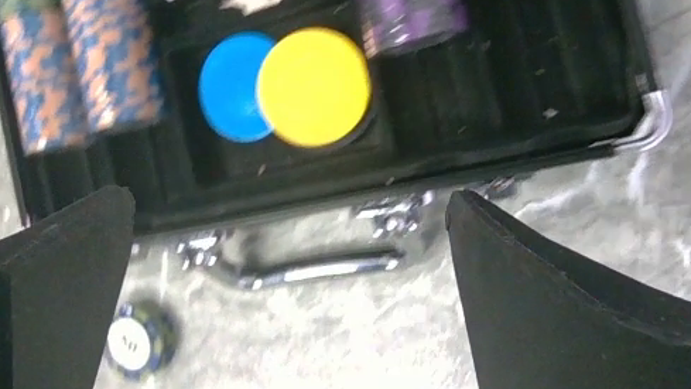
Centering the tool tip on the briefcase seen at (563, 55) calls for a sideways translation of 10.1 centimetres to the right.
The briefcase seen at (563, 55) lies ahead of the gripper tips, along the gripper axis, by 8.7 centimetres.
